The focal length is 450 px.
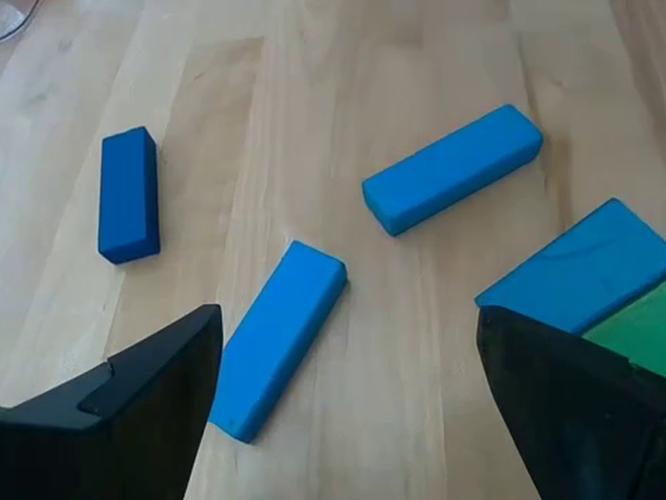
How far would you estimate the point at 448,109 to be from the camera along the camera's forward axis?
22.5 centimetres

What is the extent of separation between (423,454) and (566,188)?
124mm

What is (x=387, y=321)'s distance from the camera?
17.8 centimetres

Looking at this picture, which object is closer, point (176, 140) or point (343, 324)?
point (343, 324)

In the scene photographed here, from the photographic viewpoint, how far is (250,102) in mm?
248

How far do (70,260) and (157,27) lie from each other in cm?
17.5

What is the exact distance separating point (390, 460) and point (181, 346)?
0.10 meters

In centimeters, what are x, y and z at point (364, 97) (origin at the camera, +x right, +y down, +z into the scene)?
(1.6, -7.9, 23.6)

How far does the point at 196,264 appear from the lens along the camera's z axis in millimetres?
203

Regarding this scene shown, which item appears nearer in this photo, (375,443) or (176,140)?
(375,443)

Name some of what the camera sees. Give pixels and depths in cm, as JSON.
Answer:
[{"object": "blue bar", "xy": [278, 339], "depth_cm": 16.6}]

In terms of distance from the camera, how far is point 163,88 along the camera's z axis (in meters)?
0.26

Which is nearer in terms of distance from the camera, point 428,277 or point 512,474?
point 512,474

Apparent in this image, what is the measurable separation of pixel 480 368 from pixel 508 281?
0.04 metres

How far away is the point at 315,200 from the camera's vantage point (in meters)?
0.21

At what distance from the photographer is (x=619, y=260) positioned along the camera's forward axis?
0.517 ft

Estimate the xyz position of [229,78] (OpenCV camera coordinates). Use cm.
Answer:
(-6.1, -10.0, 26.0)

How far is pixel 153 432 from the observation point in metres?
0.07
